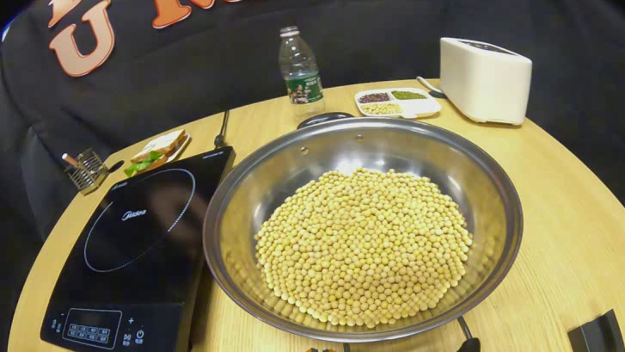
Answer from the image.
Query: Which is nearest the camera out of the spot at pixel column 443, row 139 and the spot at pixel column 416, row 112?
Result: the spot at pixel column 443, row 139
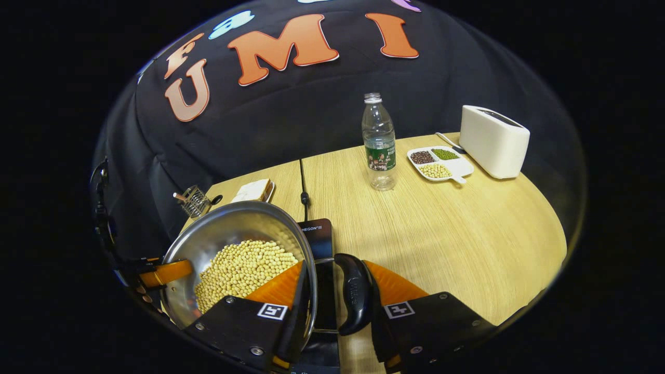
Query: Which is nearest the camera out of the spot at pixel column 299, row 290 and the spot at pixel column 204, row 138?
Result: the spot at pixel column 299, row 290
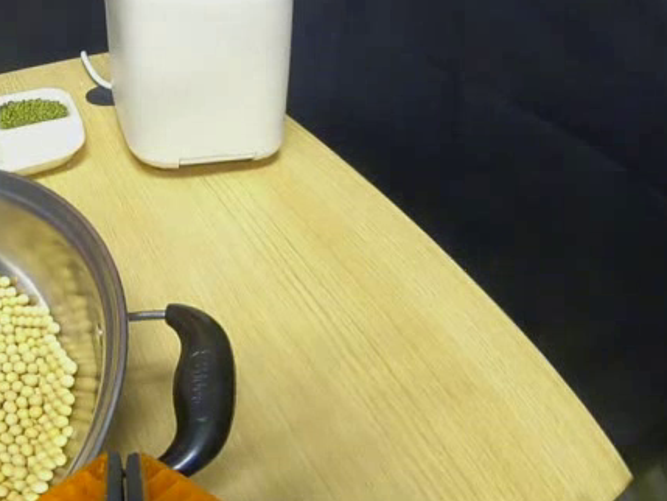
Query: Which is nearest the camera out of the spot at pixel column 70, row 94 and the spot at pixel column 192, row 7?
Result: the spot at pixel column 192, row 7
